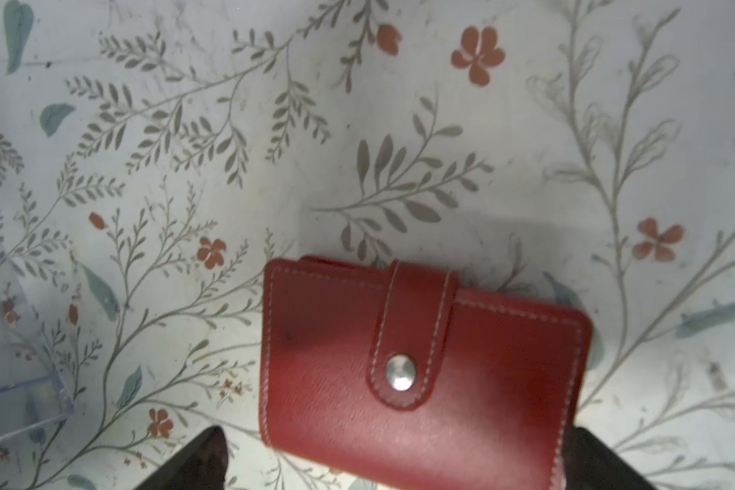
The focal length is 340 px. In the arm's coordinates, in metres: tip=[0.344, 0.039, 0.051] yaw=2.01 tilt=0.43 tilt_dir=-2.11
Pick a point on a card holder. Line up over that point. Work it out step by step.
Card holder: at (339, 418)
Going straight down, the gripper lands at: (404, 416)
Gap right in the image: about -0.022 m
Gap up in the image: about -0.005 m
Image right, in the arm's axes = (cos(yaw), sin(yaw)) = (cos(2.01), sin(2.01)) = (-0.425, 0.905)
Image up, in the arm's axes = (-sin(yaw), cos(yaw)) = (-0.905, -0.425)
Move = gap right * image right + gap up * image up = -0.022 * (-0.425, 0.905) + (-0.005) * (-0.905, -0.425) = (0.014, -0.018) m
Goal = tip + move = (0.344, 0.039) + (0.014, -0.018) = (0.358, 0.021) m
Distance to move = sqrt(0.014^2 + (-0.018)^2) = 0.023 m
Lined up to begin with (within 0.02 m)? 0.023 >= 0.02, so no
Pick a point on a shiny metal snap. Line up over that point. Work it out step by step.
Shiny metal snap: at (400, 372)
Going straight down, the gripper lands at: (404, 416)
Gap right in the image: about -0.001 m
Gap up in the image: about 0.015 m
Image right, in the arm's axes = (cos(yaw), sin(yaw)) = (cos(2.01), sin(2.01)) = (-0.425, 0.905)
Image up, in the arm's axes = (-sin(yaw), cos(yaw)) = (-0.905, -0.425)
Move = gap right * image right + gap up * image up = -0.001 * (-0.425, 0.905) + 0.015 * (-0.905, -0.425) = (-0.013, -0.007) m
Goal = tip + move = (0.344, 0.039) + (-0.013, -0.007) = (0.331, 0.032) m
Distance to move = sqrt((-0.013)^2 + (-0.007)^2) = 0.015 m
Lined up to begin with (within 0.02 m)? 0.015 < 0.02, so yes
